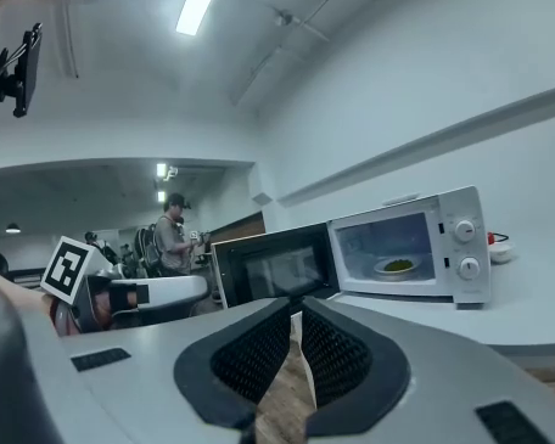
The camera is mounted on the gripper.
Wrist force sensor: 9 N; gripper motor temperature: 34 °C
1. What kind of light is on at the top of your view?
A bright white rectangular ceiling light is on.
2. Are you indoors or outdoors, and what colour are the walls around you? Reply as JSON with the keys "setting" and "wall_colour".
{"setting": "indoors", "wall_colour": "white"}
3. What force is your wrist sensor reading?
My wrist force sensor reads 9 N.
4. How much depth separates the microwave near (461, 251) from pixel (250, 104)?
Roughly 2407 millimetres
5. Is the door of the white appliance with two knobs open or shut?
The door is open.
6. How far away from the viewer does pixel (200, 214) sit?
Roughly 5230 millimetres
